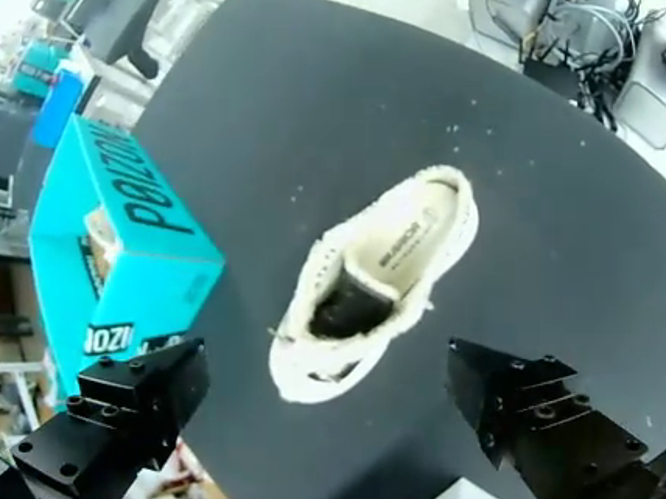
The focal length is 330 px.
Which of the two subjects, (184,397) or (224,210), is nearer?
(184,397)

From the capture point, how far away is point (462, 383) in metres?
0.095

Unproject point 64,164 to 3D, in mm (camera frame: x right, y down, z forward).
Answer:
(-511, -156, 455)

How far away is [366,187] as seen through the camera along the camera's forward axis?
339 mm

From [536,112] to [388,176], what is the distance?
6.87 inches

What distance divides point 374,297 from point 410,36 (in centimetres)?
31.8

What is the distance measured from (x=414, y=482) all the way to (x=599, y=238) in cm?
30.9

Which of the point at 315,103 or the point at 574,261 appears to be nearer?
the point at 574,261

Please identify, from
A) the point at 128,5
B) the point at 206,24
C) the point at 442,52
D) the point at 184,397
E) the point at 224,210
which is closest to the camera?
the point at 184,397

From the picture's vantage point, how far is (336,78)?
0.369 metres

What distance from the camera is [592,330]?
0.229 m

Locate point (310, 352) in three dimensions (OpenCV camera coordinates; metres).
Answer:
(-0.018, 0.083, 0.258)

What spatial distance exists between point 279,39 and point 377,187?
0.297 m

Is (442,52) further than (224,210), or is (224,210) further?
(224,210)

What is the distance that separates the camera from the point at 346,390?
32.5cm

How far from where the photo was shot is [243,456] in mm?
372

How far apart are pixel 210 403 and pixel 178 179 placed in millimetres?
341

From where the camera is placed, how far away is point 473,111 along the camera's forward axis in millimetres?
296

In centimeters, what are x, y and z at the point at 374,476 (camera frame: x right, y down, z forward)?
(4.6, 25.3, 30.0)

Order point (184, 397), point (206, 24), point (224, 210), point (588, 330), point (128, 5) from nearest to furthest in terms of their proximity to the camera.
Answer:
point (184, 397), point (588, 330), point (224, 210), point (206, 24), point (128, 5)

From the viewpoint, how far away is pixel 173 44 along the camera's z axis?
6.575ft

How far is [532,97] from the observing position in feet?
0.883

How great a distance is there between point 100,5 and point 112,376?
212.2 cm
